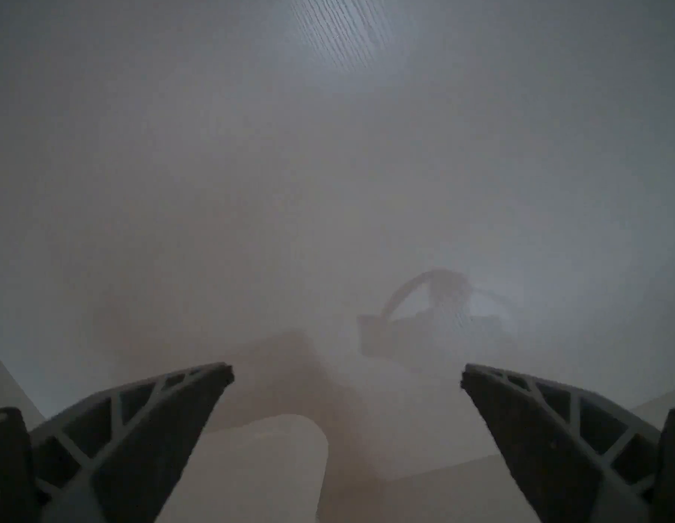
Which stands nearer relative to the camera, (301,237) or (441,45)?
(441,45)

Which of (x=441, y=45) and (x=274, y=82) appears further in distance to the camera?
(x=274, y=82)

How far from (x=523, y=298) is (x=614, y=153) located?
16.1 centimetres

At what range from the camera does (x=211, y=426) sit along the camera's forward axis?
0.468 metres

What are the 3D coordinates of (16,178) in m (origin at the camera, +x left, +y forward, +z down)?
(0.370, 0.370, -0.096)

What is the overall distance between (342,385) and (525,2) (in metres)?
0.417

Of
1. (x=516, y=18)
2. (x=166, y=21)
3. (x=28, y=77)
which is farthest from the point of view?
(x=28, y=77)

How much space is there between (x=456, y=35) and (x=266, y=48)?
159 mm

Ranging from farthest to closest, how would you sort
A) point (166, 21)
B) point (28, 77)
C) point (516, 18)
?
1. point (28, 77)
2. point (166, 21)
3. point (516, 18)

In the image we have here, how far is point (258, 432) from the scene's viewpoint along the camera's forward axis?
0.313m

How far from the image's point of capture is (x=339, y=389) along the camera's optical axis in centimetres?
42.1

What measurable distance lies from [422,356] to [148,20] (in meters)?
0.428

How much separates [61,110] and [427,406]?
0.514 meters

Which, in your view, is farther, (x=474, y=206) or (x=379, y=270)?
(x=379, y=270)

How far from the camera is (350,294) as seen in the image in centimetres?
37.5

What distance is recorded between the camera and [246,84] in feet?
1.025

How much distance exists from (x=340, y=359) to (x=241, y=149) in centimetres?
24.4

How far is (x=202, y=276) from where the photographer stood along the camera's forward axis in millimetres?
387

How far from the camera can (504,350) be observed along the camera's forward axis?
0.378 m

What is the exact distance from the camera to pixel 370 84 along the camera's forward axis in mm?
301

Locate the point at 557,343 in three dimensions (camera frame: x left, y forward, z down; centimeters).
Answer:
(-23.7, 36.7, 8.8)

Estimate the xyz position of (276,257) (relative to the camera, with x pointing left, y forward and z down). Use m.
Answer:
(0.062, 0.370, -0.004)

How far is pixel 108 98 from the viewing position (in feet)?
1.077
